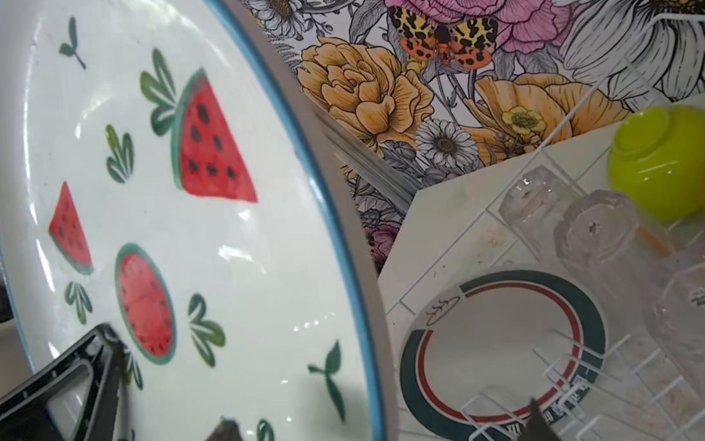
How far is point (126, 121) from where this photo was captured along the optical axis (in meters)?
0.135

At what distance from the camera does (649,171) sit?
1.182 ft

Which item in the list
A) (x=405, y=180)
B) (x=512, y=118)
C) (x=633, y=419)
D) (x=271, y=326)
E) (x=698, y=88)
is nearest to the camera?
(x=271, y=326)

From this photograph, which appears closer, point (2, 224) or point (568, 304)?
point (2, 224)

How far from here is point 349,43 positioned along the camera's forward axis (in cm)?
68.3

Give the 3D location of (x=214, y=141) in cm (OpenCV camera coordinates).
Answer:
(-3.4, -1.8, 11.0)

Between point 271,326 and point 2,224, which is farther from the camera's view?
point 2,224

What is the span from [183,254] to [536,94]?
0.572 metres

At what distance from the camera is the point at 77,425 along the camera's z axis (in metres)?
0.180

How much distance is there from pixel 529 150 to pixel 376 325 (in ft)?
2.208

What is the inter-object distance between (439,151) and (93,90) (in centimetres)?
71.1

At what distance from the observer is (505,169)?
682 millimetres

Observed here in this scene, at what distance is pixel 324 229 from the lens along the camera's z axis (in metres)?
0.082

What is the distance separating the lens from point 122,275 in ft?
0.536

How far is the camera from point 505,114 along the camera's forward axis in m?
0.642

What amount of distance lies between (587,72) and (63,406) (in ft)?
1.902

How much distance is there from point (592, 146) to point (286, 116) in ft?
1.875

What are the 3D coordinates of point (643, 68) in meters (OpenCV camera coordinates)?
(0.341, -0.166, 0.476)

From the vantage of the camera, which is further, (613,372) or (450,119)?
(450,119)

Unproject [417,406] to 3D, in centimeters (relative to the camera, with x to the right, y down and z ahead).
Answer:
(5.9, 15.1, 38.7)

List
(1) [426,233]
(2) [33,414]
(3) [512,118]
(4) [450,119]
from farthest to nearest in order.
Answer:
(1) [426,233]
(4) [450,119]
(3) [512,118]
(2) [33,414]

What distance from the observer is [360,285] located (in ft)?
0.263

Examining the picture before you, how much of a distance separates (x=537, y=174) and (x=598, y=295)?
0.126 metres
